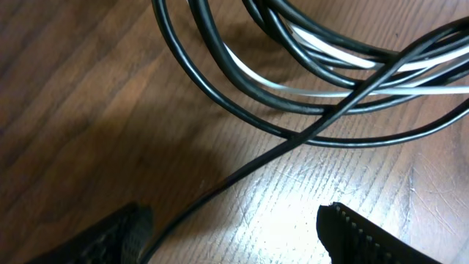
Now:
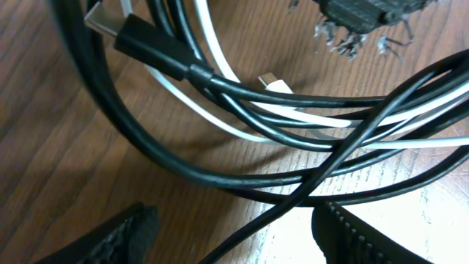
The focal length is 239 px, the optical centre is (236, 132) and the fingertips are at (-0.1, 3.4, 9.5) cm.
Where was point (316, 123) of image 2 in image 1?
[346, 61]
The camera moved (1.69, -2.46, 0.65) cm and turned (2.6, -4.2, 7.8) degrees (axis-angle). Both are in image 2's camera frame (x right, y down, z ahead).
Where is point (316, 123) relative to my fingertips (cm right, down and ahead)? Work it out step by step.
Match in image 1: (346, 61)
Lens distortion: small
Corrected for the turn = (346, 61) rotated by (-2.6, 4.2, -7.8) degrees = (356, 55)
Parallax in y = 55 − 123 = -68 px
Pixels from centre = 55 − 132 = -77 px
Depth = (focal length × move down − pixels from centre × move ahead) / parallax = (239 × (-2.46) − (-77) × 0.65) / (-68) = (-587.94 − (-50.05)) / (-68) = -537.89 / (-68) = 7.9 cm
Right of the camera = (x − centre x) × depth / focal length = (316 − 236) × 7.9 / 239 = 2.6 cm
Down from the camera = (y − centre y) × depth / focal length = (123 − 132) × 7.9 / 239 = -0.3 cm
Offset = (right, down, depth) − fingertips = (2.6, -0.3, 7.9) − (-0.1, 3.4, 9.5) = (2.7, -3.7, -1.6) cm
Between the fingers? no
